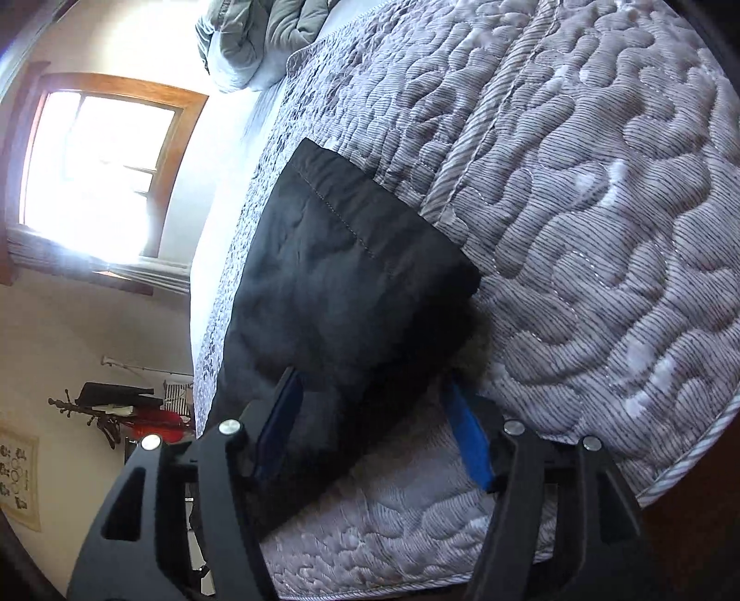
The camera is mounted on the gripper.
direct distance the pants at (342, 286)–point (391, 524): 127mm
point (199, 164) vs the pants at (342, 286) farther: point (199, 164)
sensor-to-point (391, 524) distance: 116mm
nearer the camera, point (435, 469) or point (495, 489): point (495, 489)
